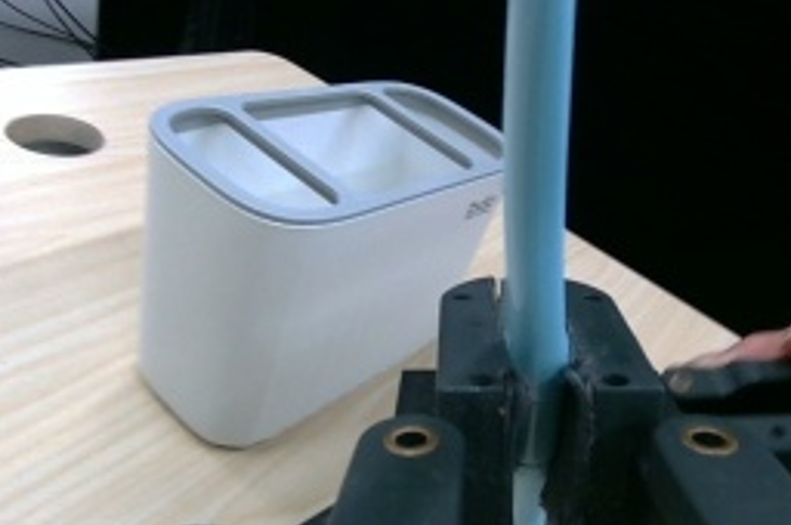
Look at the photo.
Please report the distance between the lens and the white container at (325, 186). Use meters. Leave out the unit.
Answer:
0.221
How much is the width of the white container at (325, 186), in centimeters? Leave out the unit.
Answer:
13.5
